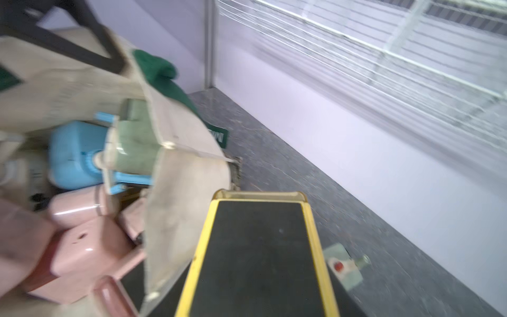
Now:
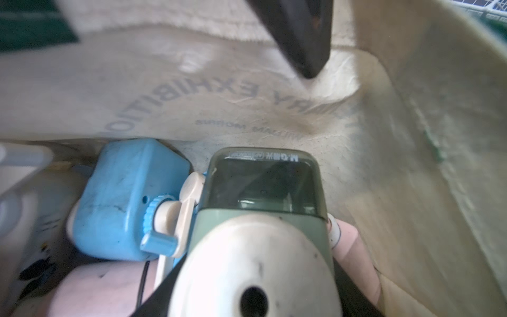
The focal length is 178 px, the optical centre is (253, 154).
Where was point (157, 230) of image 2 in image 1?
[96, 165]
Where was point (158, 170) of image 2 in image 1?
[87, 137]
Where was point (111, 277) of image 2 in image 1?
[80, 192]
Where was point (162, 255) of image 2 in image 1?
[102, 174]
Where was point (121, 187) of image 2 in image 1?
[68, 149]
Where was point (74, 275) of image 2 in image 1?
[60, 196]
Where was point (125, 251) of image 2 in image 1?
[81, 176]
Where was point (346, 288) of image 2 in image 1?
on the gripper
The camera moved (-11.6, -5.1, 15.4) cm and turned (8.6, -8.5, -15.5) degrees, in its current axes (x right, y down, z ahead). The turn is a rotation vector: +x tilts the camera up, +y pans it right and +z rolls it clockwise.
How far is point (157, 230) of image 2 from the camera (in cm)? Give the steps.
Same point in image 1: (96, 165)
Lens distortion: small, but non-square pixels can throw off triangulation
Estimated depth ≈ 12.5 cm
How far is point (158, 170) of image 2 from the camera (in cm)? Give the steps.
Same point in image 1: (87, 137)
Lens distortion: small
Without the rotation = (87, 137) rotated by (-8.6, 8.5, 15.5) degrees = (138, 129)
Shift in y = 129 − 170 = -41 px
Pixels from centre = 129 − 154 = -25 px
Depth = (focal length × move down − pixels from centre × move ahead) / shift = (178 × (-5.1) − (-25) × 15.4) / (-41) = (-907.8 − (-385)) / (-41) = -522.8 / (-41) = 12.8 cm
